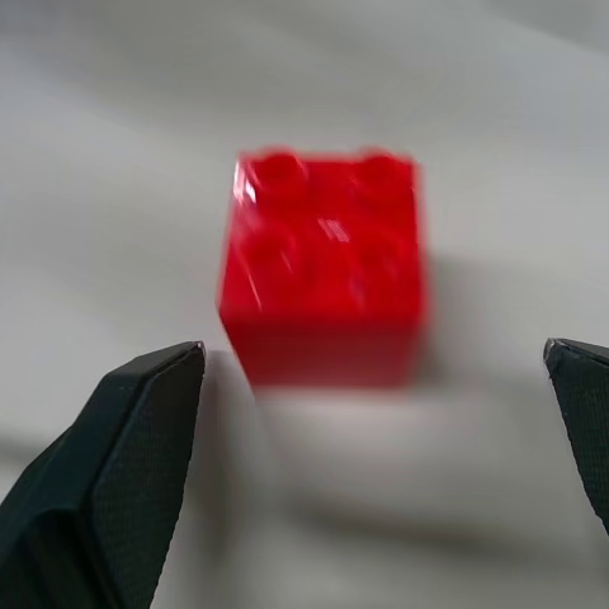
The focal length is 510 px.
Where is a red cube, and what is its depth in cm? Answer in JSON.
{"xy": [326, 283], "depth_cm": 7.9}
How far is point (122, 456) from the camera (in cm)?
6.3
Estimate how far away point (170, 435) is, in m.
0.079
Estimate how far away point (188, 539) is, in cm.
8.9
